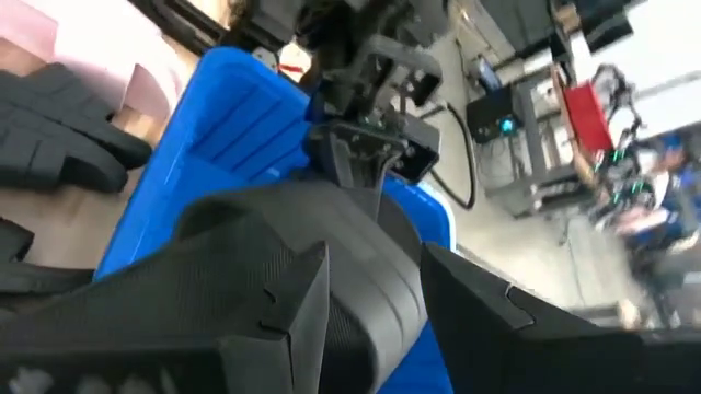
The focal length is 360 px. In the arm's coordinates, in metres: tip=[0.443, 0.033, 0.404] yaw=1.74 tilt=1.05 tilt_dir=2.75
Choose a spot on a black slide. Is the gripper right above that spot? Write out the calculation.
Black slide: at (49, 93)
Spot straight below the gripper: (97, 339)
Gap right in the image ≈ -0.116 m
Gap up in the image ≈ 0.213 m
Image right, in the arm's axes = (cos(yaw), sin(yaw)) = (cos(1.74), sin(1.74)) = (-0.168, 0.986)
Image up, in the arm's axes = (-sin(yaw), cos(yaw)) = (-0.986, -0.168)
Move = gap right × image right + gap up × image up = -0.116 × (-0.168, 0.986) + 0.213 × (-0.986, -0.168) = (-0.191, -0.150) m
Goal = tip + move = (0.443, 0.033) + (-0.191, -0.150) = (0.252, -0.117) m
Length of the move = √((-0.191)² + (-0.150)²) = 0.243 m
Lined up (within 0.02 m)? 0.243 ≥ 0.02, so no
